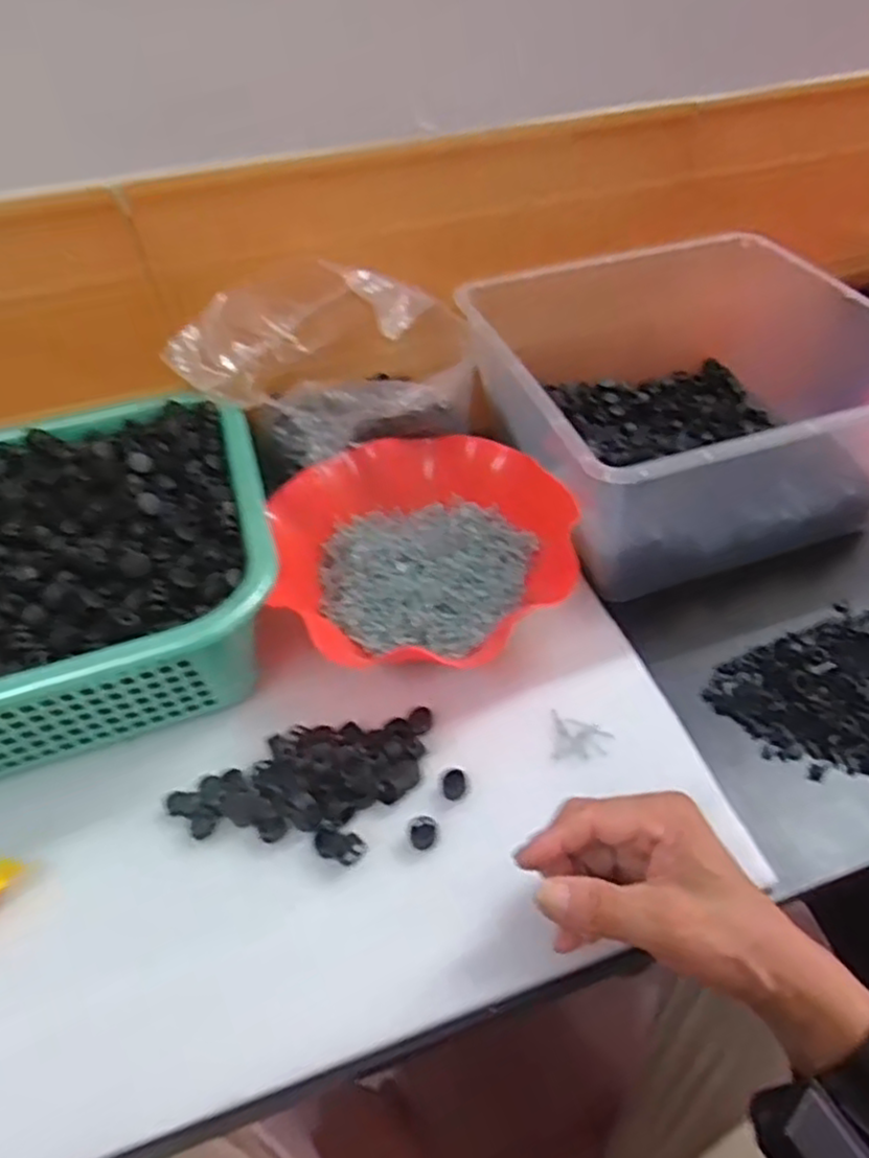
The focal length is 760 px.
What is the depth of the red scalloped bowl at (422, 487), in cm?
55.4
